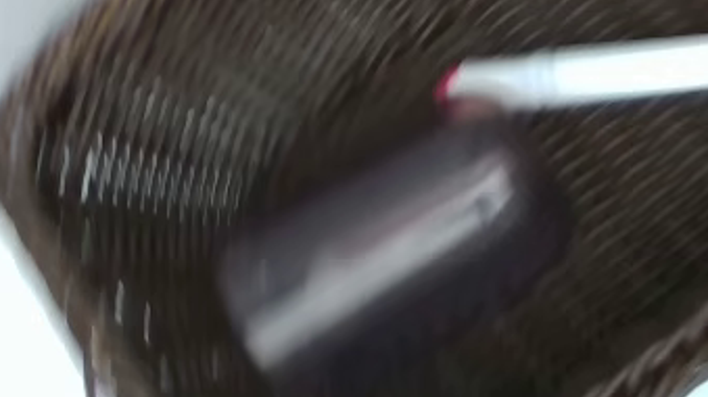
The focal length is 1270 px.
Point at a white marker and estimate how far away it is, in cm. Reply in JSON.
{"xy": [690, 63], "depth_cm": 39.7}
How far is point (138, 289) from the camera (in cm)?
39.0
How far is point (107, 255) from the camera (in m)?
0.387
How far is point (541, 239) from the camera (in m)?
0.393
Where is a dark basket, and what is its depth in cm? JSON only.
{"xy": [706, 329], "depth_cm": 32.3}
